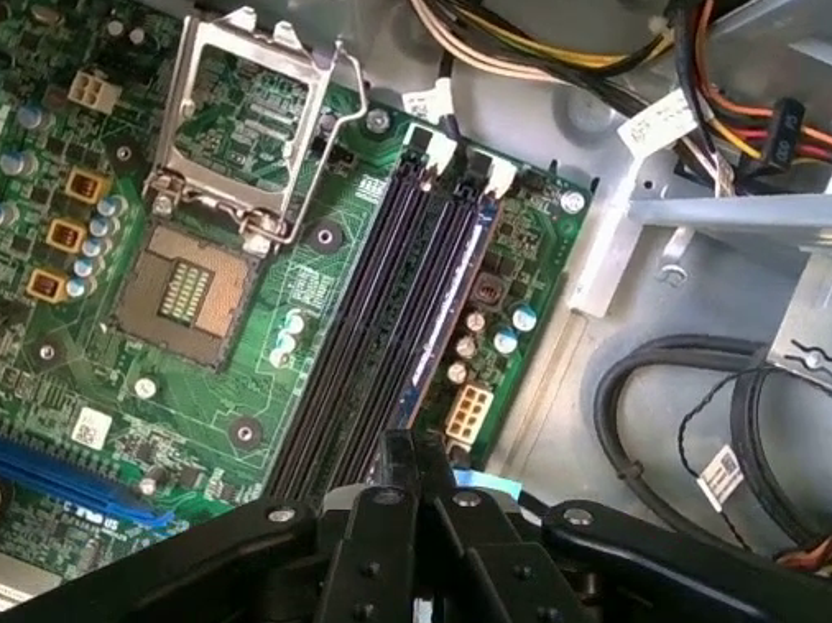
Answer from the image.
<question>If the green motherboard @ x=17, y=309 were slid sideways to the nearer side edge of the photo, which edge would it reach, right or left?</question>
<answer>Left.</answer>
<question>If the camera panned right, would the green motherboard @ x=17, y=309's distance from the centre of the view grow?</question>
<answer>Yes.</answer>
